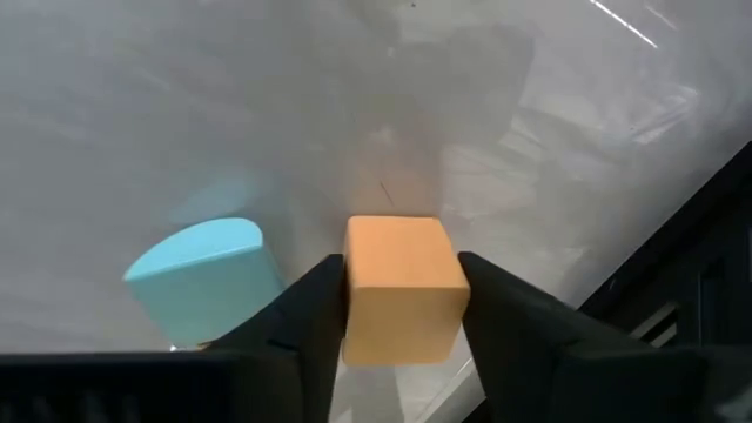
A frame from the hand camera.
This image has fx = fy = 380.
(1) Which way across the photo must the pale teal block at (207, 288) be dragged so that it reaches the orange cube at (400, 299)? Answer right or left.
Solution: Right.
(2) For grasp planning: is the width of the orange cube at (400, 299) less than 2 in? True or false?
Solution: True.
